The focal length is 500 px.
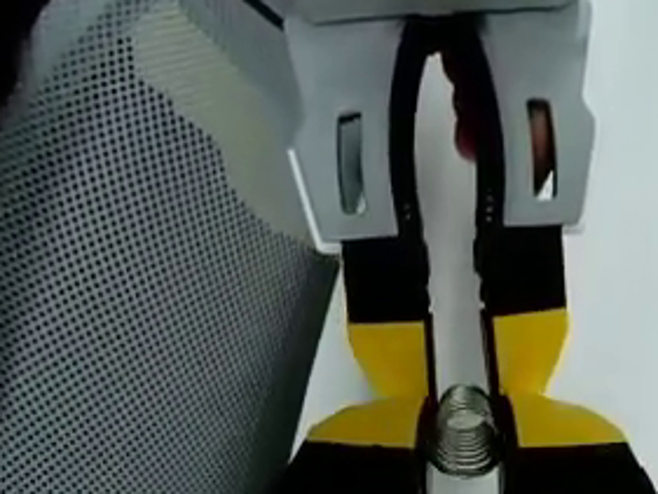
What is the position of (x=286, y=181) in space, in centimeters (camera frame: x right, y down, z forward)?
(-2.3, -3.5, 27.0)

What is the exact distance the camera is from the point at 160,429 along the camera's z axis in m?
0.218

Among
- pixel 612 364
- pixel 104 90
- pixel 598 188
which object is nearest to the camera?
pixel 104 90

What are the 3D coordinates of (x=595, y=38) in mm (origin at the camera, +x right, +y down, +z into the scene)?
(168, -134, 266)

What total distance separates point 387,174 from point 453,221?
13.5 centimetres

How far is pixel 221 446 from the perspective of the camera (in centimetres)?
24.5

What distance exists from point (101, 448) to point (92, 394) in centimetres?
2.6

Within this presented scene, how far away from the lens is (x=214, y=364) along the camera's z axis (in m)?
0.242

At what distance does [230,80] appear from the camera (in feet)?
0.749

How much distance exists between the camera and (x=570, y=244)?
23.0 centimetres

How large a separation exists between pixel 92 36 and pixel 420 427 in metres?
0.179

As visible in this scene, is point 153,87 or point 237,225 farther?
point 237,225

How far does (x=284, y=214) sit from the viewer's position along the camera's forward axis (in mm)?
270

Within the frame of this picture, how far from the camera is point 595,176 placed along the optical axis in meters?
0.238

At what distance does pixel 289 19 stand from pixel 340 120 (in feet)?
0.102

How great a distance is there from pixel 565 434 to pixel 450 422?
0.105 ft

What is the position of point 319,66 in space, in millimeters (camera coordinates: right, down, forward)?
(-4, -47, 124)

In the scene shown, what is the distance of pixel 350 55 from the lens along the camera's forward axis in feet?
0.401

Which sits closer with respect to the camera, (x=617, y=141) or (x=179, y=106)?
(x=179, y=106)

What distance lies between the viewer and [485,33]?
115 millimetres

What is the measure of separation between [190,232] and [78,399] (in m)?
0.093

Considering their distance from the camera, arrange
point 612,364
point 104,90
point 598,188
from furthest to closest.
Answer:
point 598,188
point 612,364
point 104,90

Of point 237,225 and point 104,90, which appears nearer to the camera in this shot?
point 104,90
